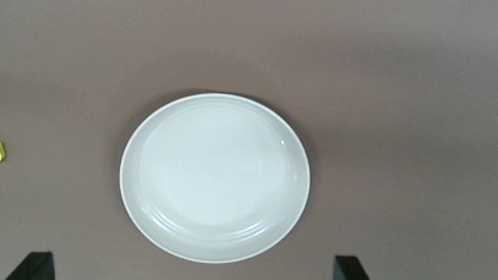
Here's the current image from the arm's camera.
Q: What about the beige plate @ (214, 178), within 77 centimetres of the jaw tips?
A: yes
